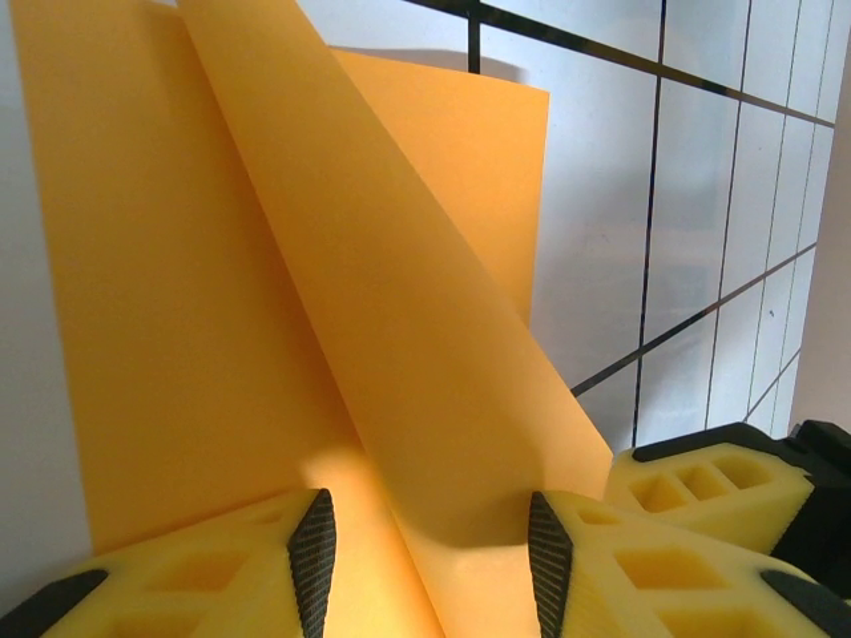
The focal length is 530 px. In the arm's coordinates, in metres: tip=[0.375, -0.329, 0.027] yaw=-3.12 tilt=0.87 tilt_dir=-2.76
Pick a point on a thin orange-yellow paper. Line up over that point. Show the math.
Thin orange-yellow paper: pixel (468, 422)
Spot straight below the gripper: (430, 513)
Gap right in the picture ~ 0.002 m
Gap up in the picture ~ 0.018 m
Picture right, in the arm's axes = (cos(yaw), sin(yaw)) = (cos(-3.12), sin(-3.12)) = (-1.000, -0.022)
Picture up, in the arm's axes = (-sin(yaw), cos(yaw)) = (0.022, -1.000)
Move = gap right * picture right + gap up * picture up = 0.002 * (-1.000, -0.022) + 0.018 * (0.022, -1.000) = (-0.002, -0.018) m
New position = tip + move = (0.375, -0.329) + (-0.002, -0.018) = (0.373, -0.347) m
Distance to move = sqrt((-0.002)**2 + (-0.018)**2) = 0.018 m
Lined up already (within 0.02 m)? 0.018 < 0.02, so yes
